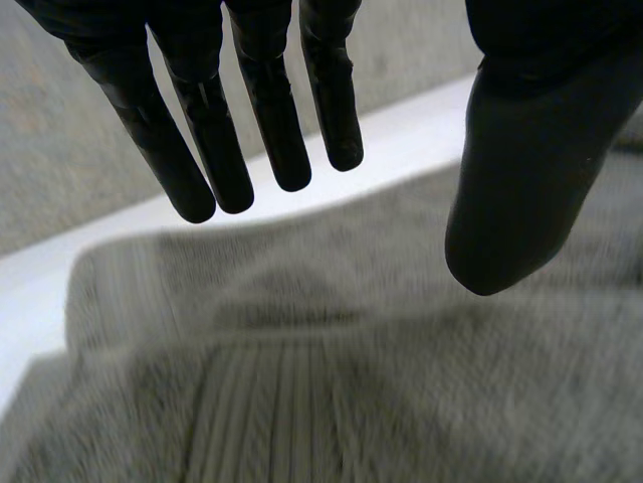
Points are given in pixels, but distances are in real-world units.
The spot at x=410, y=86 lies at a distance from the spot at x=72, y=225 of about 23.1 in.
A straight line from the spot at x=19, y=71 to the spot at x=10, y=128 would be 2.7 in long.
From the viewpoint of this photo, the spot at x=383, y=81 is 26.7 in away.
